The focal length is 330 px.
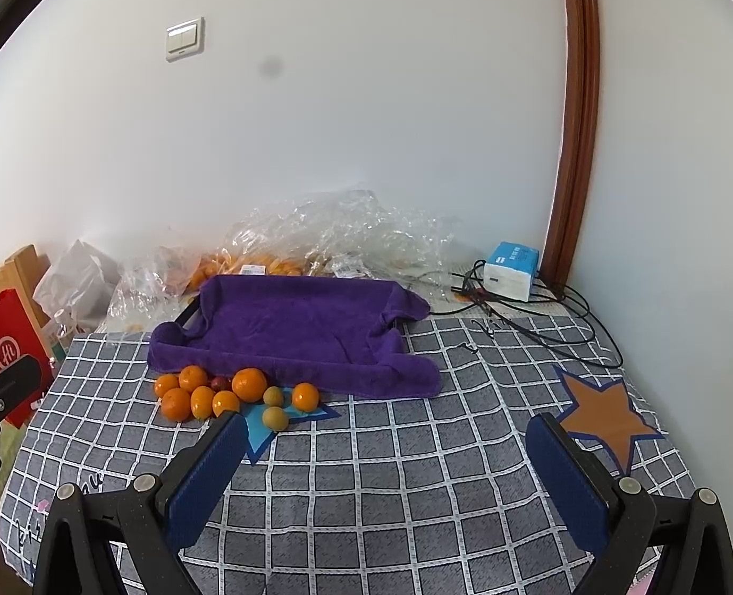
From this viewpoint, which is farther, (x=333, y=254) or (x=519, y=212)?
(x=519, y=212)

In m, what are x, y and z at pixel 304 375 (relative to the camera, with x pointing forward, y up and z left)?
(0.366, -0.089, 0.072)

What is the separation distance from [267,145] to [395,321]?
0.424 meters

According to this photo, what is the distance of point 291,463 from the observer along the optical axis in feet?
0.939

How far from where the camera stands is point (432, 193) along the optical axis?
0.623 m

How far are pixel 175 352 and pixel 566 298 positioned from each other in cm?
69.5

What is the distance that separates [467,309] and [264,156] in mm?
473

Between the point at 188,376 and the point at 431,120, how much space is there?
58.5cm

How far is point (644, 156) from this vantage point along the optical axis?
36.0 centimetres

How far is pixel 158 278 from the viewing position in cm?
51.0

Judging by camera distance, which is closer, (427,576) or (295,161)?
(427,576)

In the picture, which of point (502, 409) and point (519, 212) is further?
point (519, 212)

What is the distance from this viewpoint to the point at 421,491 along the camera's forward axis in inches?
10.18

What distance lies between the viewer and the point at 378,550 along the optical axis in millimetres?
210

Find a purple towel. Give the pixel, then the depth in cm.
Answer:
(296, 330), 46.5 cm

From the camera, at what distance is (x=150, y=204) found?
1.992 feet

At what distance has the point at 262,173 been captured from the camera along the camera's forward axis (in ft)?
1.960

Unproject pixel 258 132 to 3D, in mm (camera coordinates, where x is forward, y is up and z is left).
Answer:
(557, 322, 212)
